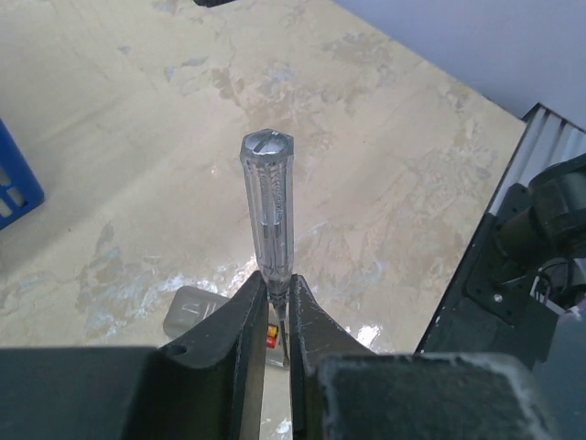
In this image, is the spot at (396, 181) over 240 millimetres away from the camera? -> yes
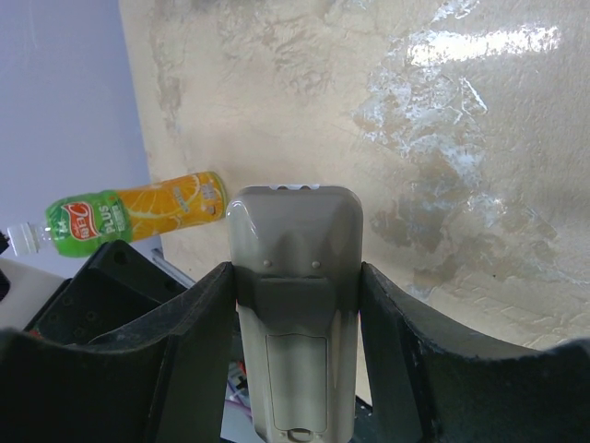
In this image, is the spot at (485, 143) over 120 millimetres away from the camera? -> yes
